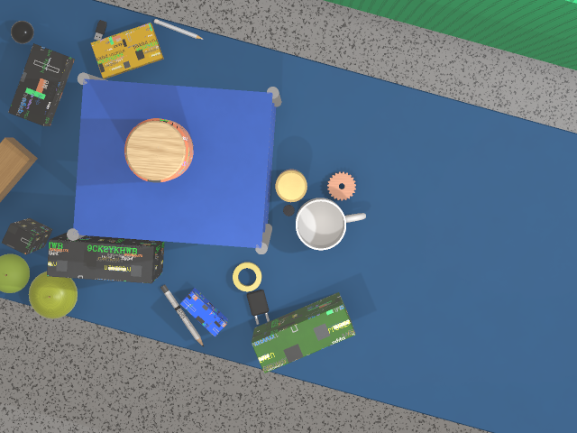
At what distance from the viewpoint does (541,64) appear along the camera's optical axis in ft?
11.97

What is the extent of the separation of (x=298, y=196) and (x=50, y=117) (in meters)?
0.46

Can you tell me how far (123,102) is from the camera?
2256mm

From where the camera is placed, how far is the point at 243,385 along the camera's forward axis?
3.69 meters

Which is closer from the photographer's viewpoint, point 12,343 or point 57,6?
point 57,6

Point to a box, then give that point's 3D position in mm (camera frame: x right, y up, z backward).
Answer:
(26, 235), at (-427, -32, -2593)

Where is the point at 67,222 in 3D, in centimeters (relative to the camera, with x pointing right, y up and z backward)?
(-38.8, -1.0, -278.4)

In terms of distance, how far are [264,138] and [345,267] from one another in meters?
0.58

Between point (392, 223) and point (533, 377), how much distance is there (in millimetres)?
368

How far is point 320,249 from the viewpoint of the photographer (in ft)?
8.86

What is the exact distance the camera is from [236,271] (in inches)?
108.98

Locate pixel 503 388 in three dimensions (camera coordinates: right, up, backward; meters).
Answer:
(0.378, -0.302, -2.796)

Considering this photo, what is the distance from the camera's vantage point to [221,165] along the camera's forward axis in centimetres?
226.0

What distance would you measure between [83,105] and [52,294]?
1.811 ft

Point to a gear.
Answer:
(345, 189)

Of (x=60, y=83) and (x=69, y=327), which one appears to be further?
(x=69, y=327)

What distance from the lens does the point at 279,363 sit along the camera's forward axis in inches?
101.63

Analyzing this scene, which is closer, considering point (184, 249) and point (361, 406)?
point (184, 249)

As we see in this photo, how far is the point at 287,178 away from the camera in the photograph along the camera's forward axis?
2.65 metres
